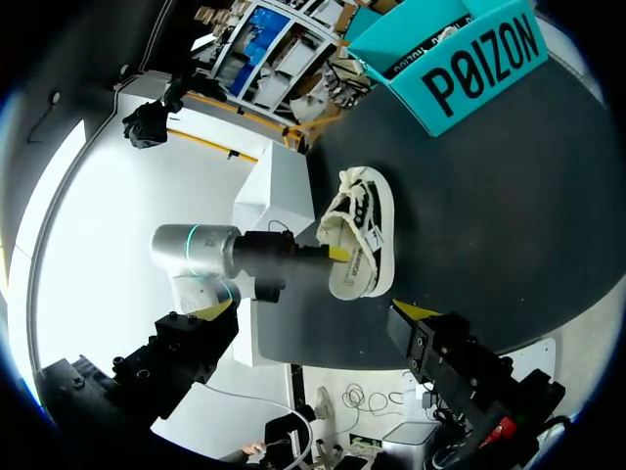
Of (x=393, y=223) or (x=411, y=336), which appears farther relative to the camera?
(x=393, y=223)

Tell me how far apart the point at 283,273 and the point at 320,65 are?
104.26 inches

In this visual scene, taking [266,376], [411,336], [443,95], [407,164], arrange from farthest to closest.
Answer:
1. [266,376]
2. [407,164]
3. [443,95]
4. [411,336]

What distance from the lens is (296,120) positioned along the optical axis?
2.501 meters

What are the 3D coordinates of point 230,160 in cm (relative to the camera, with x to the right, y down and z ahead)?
(-90.4, -78.5, 201.1)

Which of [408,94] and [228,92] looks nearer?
[408,94]

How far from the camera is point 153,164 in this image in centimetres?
145.2

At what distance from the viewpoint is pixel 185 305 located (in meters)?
0.309

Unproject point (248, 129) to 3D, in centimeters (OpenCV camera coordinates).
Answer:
(-73.4, -116.2, 204.9)

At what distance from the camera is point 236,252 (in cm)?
32.5

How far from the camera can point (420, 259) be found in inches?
12.00

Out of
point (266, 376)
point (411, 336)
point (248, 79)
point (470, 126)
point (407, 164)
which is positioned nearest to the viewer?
point (411, 336)

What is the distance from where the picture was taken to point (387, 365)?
0.291 metres

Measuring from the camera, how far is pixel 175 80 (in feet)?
4.053

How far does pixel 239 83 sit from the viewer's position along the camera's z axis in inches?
68.40

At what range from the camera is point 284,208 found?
521mm

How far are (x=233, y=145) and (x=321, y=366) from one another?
2446mm

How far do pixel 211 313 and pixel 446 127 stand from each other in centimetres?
42.6

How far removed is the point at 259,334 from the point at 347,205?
2.042ft

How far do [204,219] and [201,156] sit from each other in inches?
29.00

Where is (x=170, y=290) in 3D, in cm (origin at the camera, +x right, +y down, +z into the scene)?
(-107.1, 43.0, 123.1)

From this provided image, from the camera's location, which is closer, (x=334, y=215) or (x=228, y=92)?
(x=334, y=215)

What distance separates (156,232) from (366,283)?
16.20 inches
